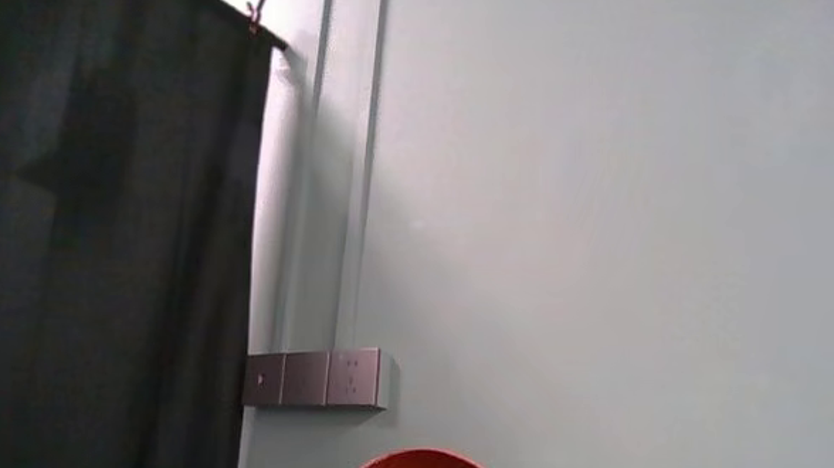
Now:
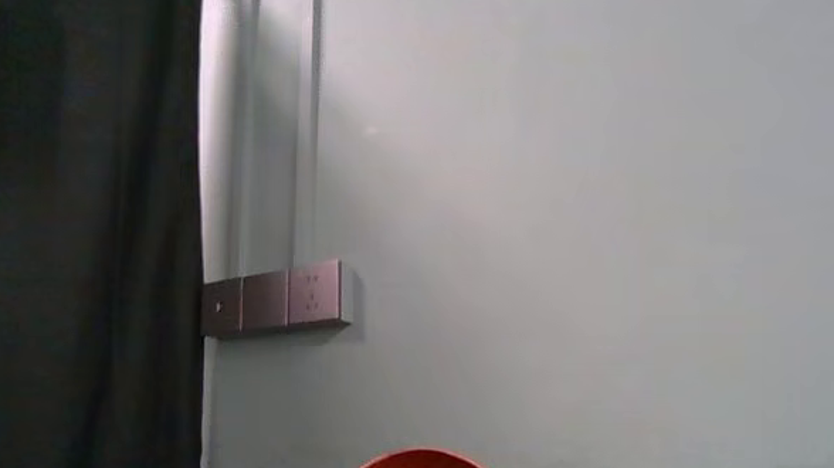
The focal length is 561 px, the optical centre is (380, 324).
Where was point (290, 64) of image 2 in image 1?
[344, 152]
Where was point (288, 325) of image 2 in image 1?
[326, 405]
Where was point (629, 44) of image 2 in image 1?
[669, 169]
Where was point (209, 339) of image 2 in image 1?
[248, 409]
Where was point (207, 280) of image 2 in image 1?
[251, 352]
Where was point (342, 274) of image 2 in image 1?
[381, 362]
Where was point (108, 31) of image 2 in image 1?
[181, 118]
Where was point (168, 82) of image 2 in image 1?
[230, 163]
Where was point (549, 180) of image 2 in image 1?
[586, 292]
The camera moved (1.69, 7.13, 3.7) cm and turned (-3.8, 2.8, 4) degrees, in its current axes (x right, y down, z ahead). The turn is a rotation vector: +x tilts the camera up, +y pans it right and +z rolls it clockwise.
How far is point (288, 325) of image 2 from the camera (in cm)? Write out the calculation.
In image 1: (326, 405)
Lens distortion: small
Without the rotation = (326, 405) rotated by (3.8, -2.8, -4) degrees = (303, 372)
Shift in y = 372 - 325 = 47 px
Pixels from centre = 372 - 324 = 48 px
Depth = (focal length * move down - pixels from centre * move ahead) / shift = (561 * 7.13 - 48 * 3.7) / 47 = (3999.93 - 177.6) / 47 = 3822.33 / 47 = 81.3 cm
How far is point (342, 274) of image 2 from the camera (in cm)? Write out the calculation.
In image 1: (381, 362)
Lens distortion: small
Without the rotation = (381, 362) rotated by (3.8, -2.8, -4) degrees = (355, 326)
Shift in y = 326 - 274 = 52 px
Pixels from centre = 326 - 324 = 2 px
Depth = (focal length * move down - pixels from centre * move ahead) / shift = (561 * 7.13 - 2 * 3.7) / 52 = (3999.93 - 7.4) / 52 = 3992.53 / 52 = 76.8 cm
